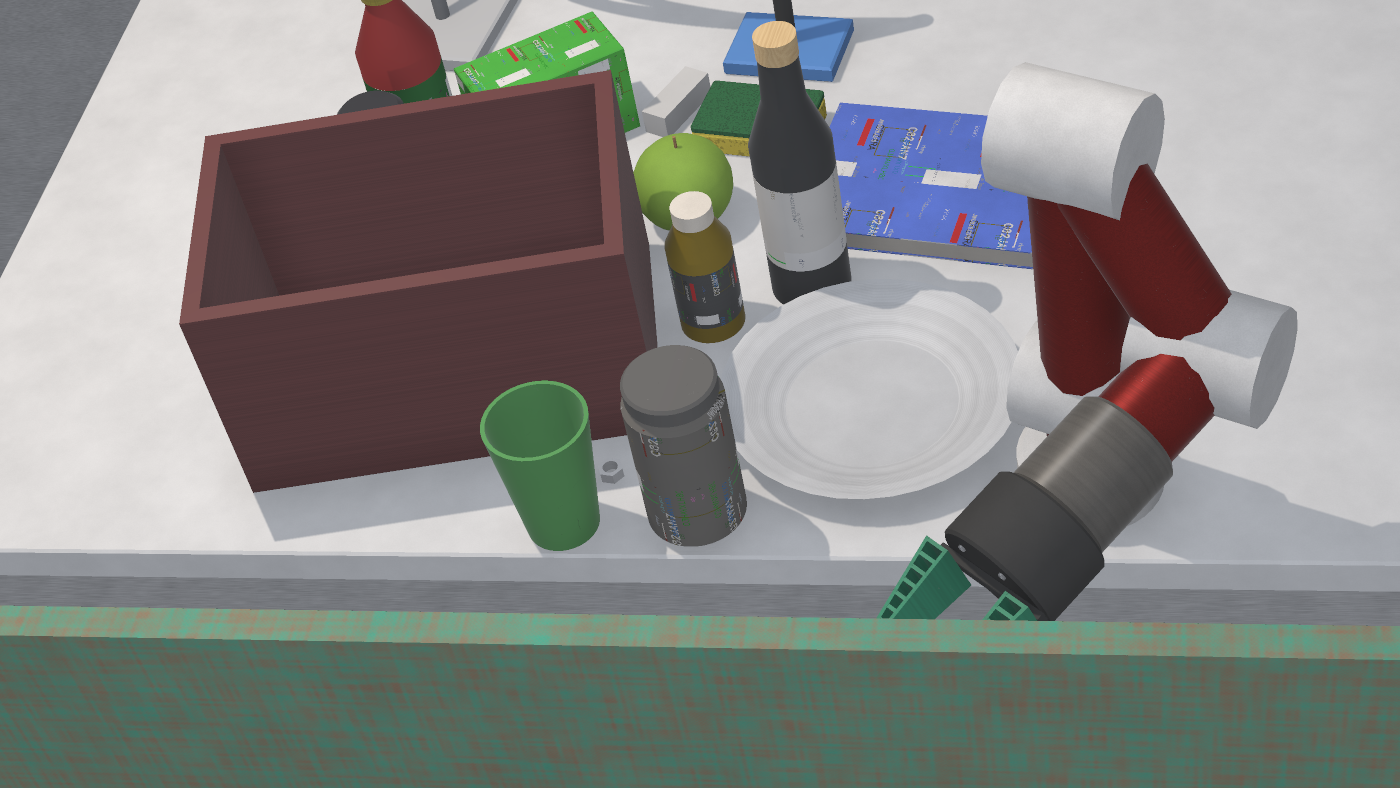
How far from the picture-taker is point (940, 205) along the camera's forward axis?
1670 mm

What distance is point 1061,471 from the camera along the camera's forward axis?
125.4cm

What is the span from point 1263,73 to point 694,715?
2.822 ft

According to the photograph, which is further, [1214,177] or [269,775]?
[1214,177]

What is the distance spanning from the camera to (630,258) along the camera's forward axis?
150.4 cm

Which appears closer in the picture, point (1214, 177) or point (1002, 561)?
point (1002, 561)

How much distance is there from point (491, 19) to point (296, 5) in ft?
0.677

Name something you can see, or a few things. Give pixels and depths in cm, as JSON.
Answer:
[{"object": "plate", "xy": [870, 388], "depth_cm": 156.6}, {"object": "jar", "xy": [683, 445], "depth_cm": 141.4}]

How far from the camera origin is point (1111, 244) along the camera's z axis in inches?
49.42

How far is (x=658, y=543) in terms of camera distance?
4.920ft

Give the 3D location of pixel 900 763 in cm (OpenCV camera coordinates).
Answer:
(10.5, 19.3, 115.3)

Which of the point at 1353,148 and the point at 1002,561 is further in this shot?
the point at 1353,148

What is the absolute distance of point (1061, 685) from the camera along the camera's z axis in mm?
1086

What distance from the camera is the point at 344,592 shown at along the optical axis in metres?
2.428

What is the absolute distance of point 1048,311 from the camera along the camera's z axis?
4.398 feet

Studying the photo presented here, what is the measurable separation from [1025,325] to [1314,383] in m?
0.207

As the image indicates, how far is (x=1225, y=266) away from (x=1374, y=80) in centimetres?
24.0

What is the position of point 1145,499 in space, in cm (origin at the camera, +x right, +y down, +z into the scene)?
(25.5, 6.0, 126.8)
